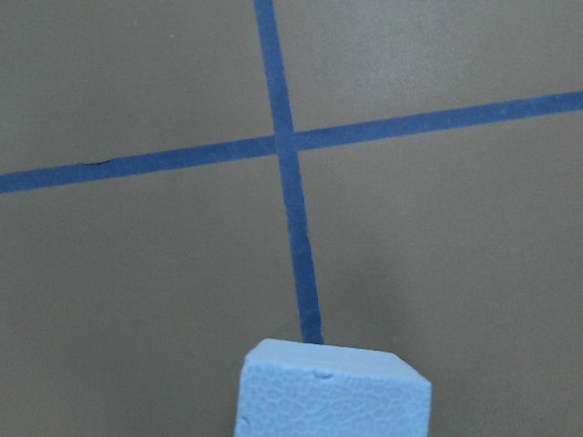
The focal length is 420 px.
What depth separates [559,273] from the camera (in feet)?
0.633

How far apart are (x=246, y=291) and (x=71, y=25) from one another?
17.0 centimetres

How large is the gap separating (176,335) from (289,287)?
0.057 meters

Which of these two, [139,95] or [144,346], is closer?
[144,346]

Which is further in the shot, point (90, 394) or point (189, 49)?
point (189, 49)

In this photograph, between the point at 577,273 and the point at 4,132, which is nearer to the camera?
the point at 577,273

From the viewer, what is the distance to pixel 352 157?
0.677ft

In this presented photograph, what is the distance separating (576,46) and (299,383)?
214 millimetres

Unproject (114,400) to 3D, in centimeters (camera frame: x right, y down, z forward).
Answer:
(-8.1, 8.4, 19.1)

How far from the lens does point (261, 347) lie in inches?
6.24

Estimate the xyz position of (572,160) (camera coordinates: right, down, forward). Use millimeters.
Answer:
(135, -27, 202)

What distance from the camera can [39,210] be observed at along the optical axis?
0.681 ft

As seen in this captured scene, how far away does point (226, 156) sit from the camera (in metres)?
0.209

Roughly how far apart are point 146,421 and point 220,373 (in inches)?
1.55

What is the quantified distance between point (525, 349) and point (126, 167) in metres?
0.206

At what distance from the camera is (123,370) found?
0.633 ft

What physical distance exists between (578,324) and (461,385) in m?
0.060

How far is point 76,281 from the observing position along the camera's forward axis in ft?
0.659

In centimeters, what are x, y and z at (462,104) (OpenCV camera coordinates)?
(8.5, -5.6, 20.9)

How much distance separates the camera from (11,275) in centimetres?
20.3

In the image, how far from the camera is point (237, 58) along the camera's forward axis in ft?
0.713
